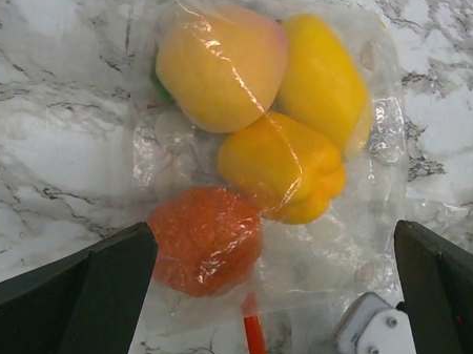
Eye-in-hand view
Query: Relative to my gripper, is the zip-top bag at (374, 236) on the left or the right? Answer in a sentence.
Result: Relative to the gripper, the zip-top bag at (374, 236) is on the right.
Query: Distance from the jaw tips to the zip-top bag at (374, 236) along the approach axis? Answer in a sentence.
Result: Measured along the approach axis, the fingertips are short of the zip-top bag at (374, 236) by 0.134 m.
